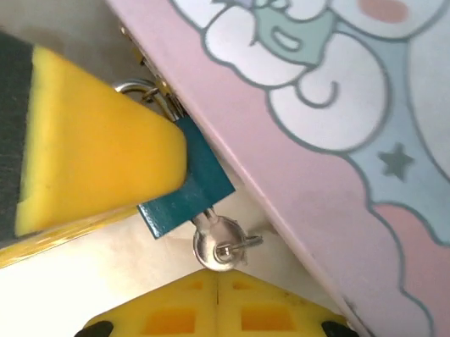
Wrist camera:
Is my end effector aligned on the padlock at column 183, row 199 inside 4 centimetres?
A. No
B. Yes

B

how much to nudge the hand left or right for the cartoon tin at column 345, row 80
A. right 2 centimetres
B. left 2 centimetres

A

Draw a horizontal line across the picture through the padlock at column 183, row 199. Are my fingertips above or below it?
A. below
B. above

A

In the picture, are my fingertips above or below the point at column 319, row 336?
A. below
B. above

B

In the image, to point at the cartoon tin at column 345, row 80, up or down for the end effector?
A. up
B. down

A

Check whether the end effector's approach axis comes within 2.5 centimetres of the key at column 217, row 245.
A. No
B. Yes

B

